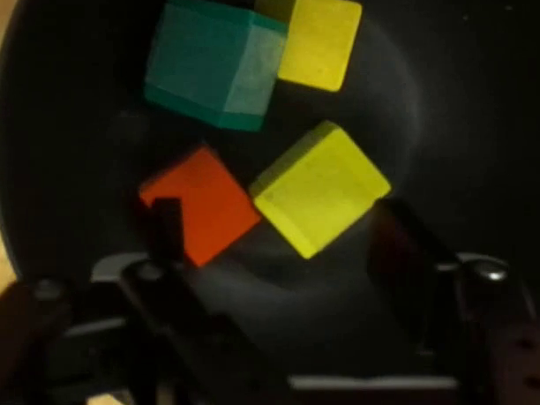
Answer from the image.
Between the point at (535, 247) and the red cube at (216, 206), the distance is 95mm.
Relative to the camera, the red cube at (216, 206) sits at a depth of 210mm.
The point at (466, 168) appears at a camera distance of 222mm.
The real-world distance between the point at (221, 13) and the point at (86, 155) is approximately 58mm.
The range from the camera to the point at (322, 52) is 200mm.
The distance from the camera to the point at (535, 247) comes out to 206mm.
From where the picture was taken, the point at (221, 13) is about 184mm away.
The point at (86, 155) lies at roughly 191mm from the camera.
